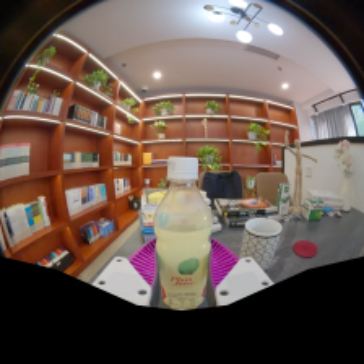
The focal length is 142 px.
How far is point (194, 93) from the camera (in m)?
2.198
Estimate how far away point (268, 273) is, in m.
0.190
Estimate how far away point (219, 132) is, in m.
2.418
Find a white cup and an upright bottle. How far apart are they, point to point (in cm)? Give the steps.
White cup: pixel (262, 243), depth: about 19.7 cm
Upright bottle: pixel (182, 228), depth: about 9.7 cm
Gap across the image: about 15.4 cm
Depth gap = 19.7 - 9.7 = 10.0 cm
Straight-line distance = sqrt(gap across the image^2 + depth gap^2) = sqrt(15.4^2 + 10.0^2) = 18.4 cm
